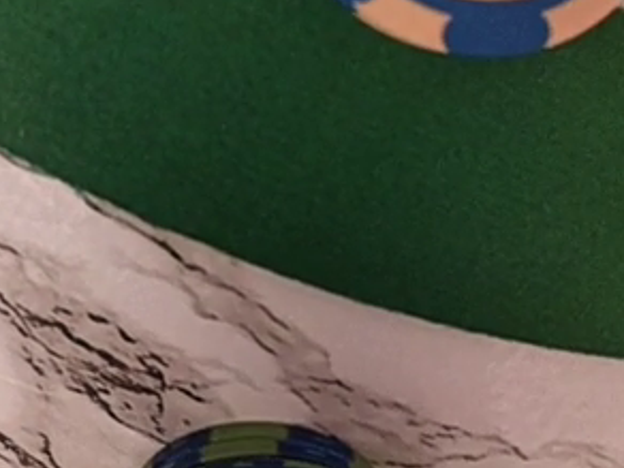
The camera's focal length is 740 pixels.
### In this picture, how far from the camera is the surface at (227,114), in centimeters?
Roughly 8 cm.

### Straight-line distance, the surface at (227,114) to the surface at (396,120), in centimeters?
roughly 2 cm

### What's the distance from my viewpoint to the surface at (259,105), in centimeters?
That's 8 cm.

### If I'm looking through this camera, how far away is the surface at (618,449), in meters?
Roughly 0.10 m from the viewpoint.

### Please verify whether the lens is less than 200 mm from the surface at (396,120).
Yes.

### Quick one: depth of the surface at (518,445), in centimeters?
Roughly 10 cm from the viewpoint.

